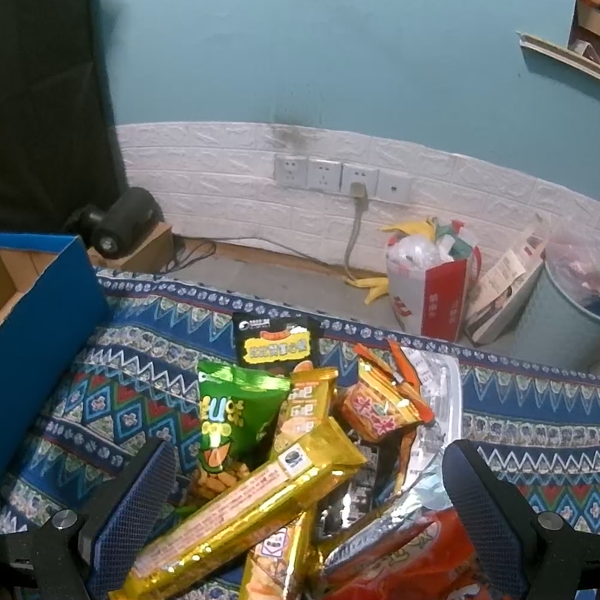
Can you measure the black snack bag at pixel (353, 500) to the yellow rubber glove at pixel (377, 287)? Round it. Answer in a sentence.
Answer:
The straight-line distance between the black snack bag at pixel (353, 500) and the yellow rubber glove at pixel (377, 287) is 0.79 meters.
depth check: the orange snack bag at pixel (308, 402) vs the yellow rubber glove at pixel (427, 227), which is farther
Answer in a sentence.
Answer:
As for the orange snack bag at pixel (308, 402) and the yellow rubber glove at pixel (427, 227), the farther away is the yellow rubber glove.
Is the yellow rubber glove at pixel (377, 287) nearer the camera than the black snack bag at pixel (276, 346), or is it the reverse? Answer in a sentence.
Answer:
Of the black snack bag at pixel (276, 346) and the yellow rubber glove at pixel (377, 287), the one nearer the lens is the black snack bag.
